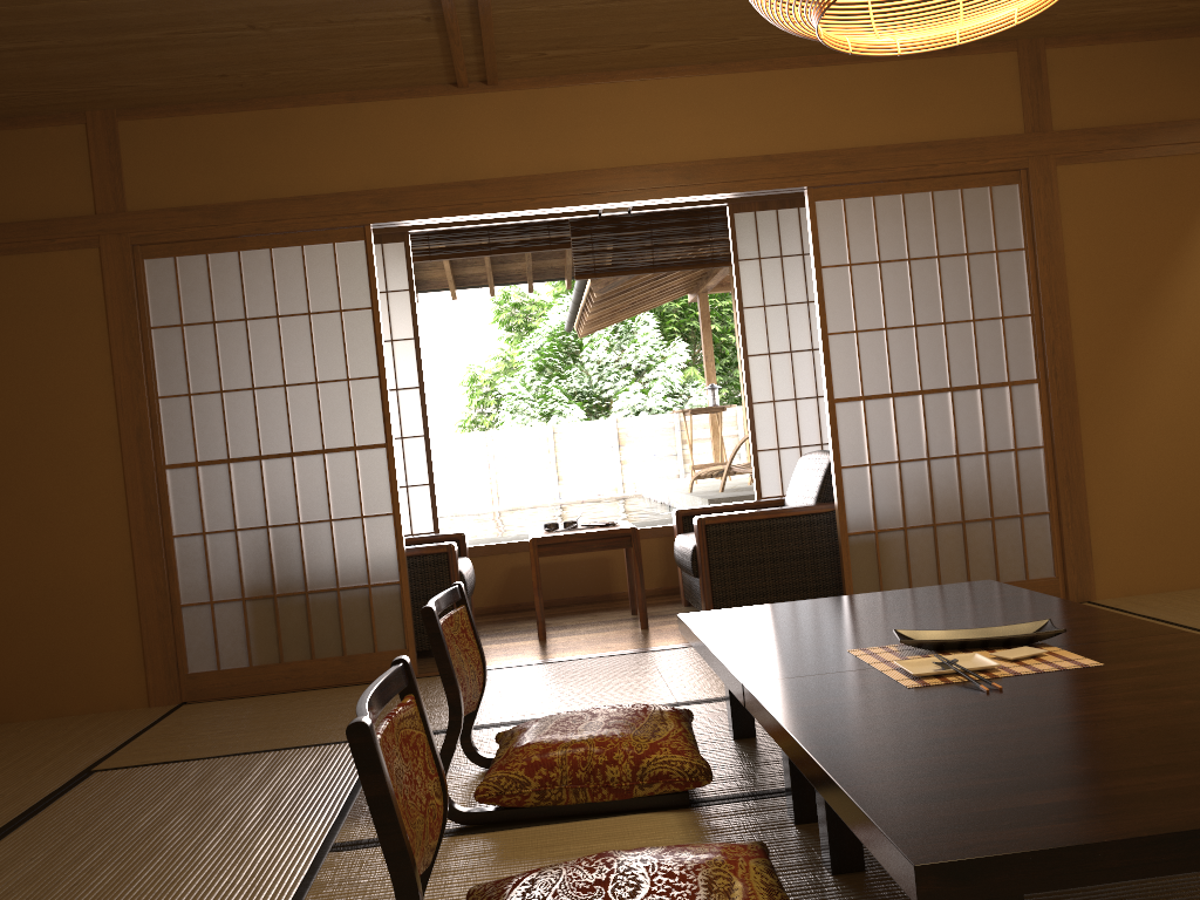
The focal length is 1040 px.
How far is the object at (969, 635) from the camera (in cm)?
232.8
